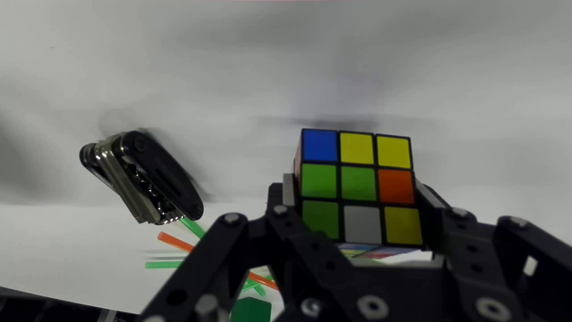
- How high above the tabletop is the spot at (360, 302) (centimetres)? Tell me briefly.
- Measured up from the tabletop, the spot at (360, 302) is at 11.7 cm.
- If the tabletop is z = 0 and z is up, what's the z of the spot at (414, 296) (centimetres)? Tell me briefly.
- The spot at (414, 296) is 11.2 cm above the tabletop.
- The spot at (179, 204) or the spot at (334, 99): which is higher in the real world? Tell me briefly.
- Of the spot at (179, 204) and the spot at (334, 99), the spot at (179, 204) is higher.
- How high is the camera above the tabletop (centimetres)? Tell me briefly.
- The camera is 13.8 cm above the tabletop.
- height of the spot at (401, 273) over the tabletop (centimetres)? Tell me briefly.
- The spot at (401, 273) is 10.4 cm above the tabletop.
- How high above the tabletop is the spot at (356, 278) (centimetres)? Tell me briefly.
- Measured up from the tabletop, the spot at (356, 278) is at 11.0 cm.
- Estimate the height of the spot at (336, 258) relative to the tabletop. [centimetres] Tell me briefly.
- Relative to the tabletop, the height of the spot at (336, 258) is 10.3 cm.
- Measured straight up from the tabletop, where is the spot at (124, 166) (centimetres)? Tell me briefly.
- Measured up from the tabletop, the spot at (124, 166) is at 2.3 cm.
